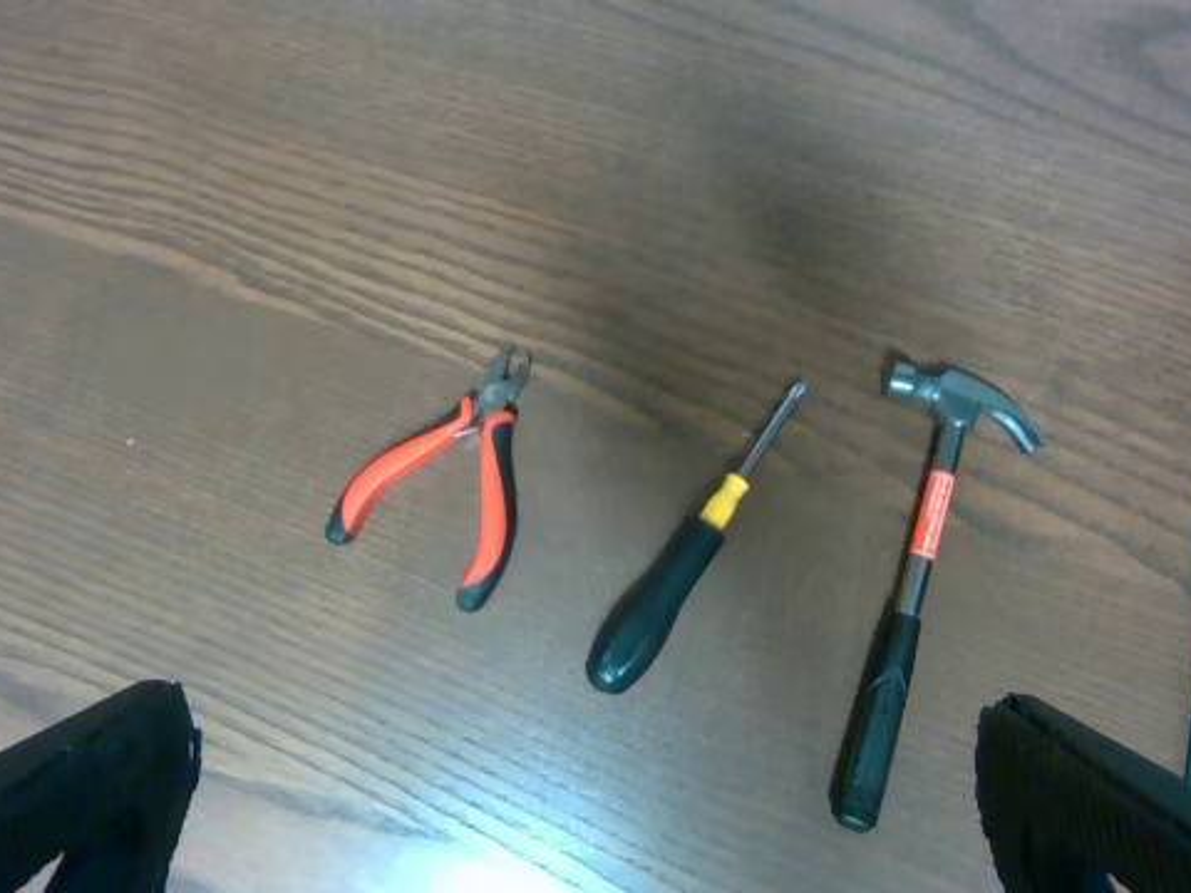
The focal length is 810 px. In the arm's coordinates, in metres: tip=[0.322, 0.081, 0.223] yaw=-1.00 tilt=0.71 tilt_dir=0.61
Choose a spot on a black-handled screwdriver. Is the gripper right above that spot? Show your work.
Black-handled screwdriver: pixel (636, 631)
Going straight down, the gripper lands at: (602, 681)
Gap right in the picture ≈ 0.013 m
Gap up in the picture ≈ 0.019 m
Picture right, in the arm's axes = (cos(yaw), sin(yaw)) = (cos(-1.00), sin(-1.00)) = (0.540, -0.841)
Picture up, in the arm's axes = (-sin(yaw), cos(yaw)) = (0.841, 0.540)
Move = gap right × picture right + gap up × picture up = 0.013 × (0.540, -0.841) + 0.019 × (0.841, 0.540) = (0.023, -0.001) m
Goal = tip + move = (0.322, 0.081) + (0.023, -0.001) = (0.345, 0.080) m
Length of the move = √(0.023² + (-0.001)²) = 0.023 m
Lined up (within 0.02 m)? 0.023 ≥ 0.02, so no
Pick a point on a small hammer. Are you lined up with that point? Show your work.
Small hammer: pixel (961, 398)
Going straight down, the gripper lands at: (602, 681)
Gap right in the picture ≈ 0.147 m
Gap up in the picture ≈ 0.114 m
Picture right, in the arm's axes = (cos(yaw), sin(yaw)) = (cos(-1.00), sin(-1.00)) = (0.540, -0.841)
Picture up, in the arm's axes = (-sin(yaw), cos(yaw)) = (0.841, 0.540)
Move = gap right × picture right + gap up × picture up = 0.147 × (0.540, -0.841) + 0.114 × (0.841, 0.540) = (0.175, -0.062) m
Goal = tip + move = (0.322, 0.081) + (0.175, -0.062) = (0.497, 0.019) m
Length of the move = √(0.175² + (-0.062)²) = 0.186 m
Lined up (within 0.02 m)? 0.186 ≥ 0.02, so no
